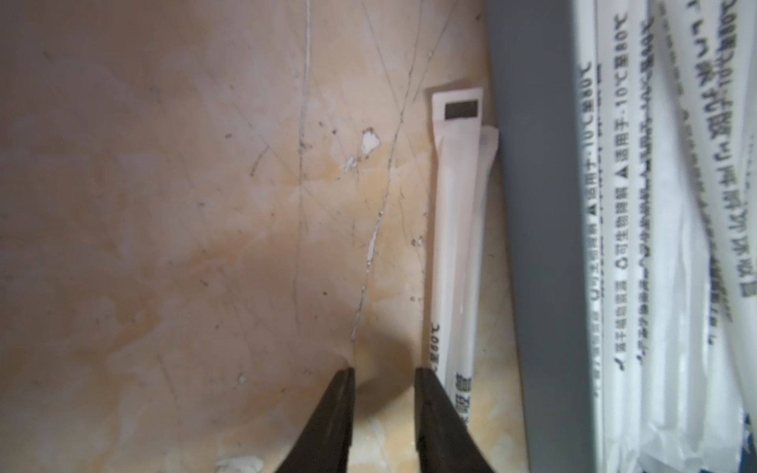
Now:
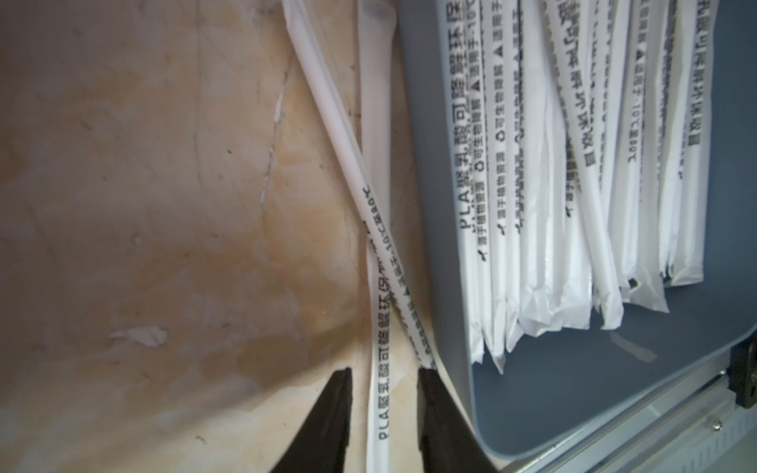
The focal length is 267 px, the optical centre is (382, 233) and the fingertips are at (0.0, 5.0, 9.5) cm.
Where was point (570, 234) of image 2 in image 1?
[712, 364]
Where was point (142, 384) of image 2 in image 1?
out of view
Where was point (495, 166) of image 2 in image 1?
[613, 295]
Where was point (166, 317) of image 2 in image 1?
[263, 448]
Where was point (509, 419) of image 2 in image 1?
out of view
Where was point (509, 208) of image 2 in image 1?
[630, 338]
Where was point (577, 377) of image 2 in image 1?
out of view
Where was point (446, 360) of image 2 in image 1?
out of view
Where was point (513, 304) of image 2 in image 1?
[631, 441]
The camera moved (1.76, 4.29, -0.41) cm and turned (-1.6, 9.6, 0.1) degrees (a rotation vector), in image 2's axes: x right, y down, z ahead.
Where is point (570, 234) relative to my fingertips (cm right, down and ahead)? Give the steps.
In image 1: (712, 364)
Lens distortion: small
Without the rotation = (712, 364) rotated by (1.6, -9.6, -0.1) degrees = (615, 334)
Disparity in y = 334 - 234 = 100 px
Pixels from centre = 334 - 233 = 101 px
Depth = (focal length * move down - pixels from centre * move ahead) / disparity = (267 * 4.29 - 101 * (-0.41)) / 100 = (1145.43 - (-41.41)) / 100 = 1186.84 / 100 = 11.9 cm
Right of the camera = (x - centre x) * depth / focal length = (570 - 382) * 11.9 / 267 = 8.4 cm
Down from the camera = (y - centre y) * depth / focal length = (234 - 233) * 11.9 / 267 = 0.0 cm
Offset = (right, down, depth) - fingertips = (8.4, 0.0, 11.9) - (0.0, 5.0, 9.5) = (8.4, -5.0, 2.4) cm
Would the fingertips close on that exact spot? no
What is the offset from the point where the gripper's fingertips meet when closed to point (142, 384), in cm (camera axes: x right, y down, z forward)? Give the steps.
In image 1: out of view, so can't triangulate
Depth by eye: about 9.8 cm
Right of the camera: about -8.8 cm
Down from the camera: about 5.2 cm
Offset = (right, down, depth) - fingertips = (-8.8, 5.2, 9.8) - (0.0, 5.0, 9.5) = (-8.8, 0.2, 0.3) cm
Would the fingertips close on that exact spot? no
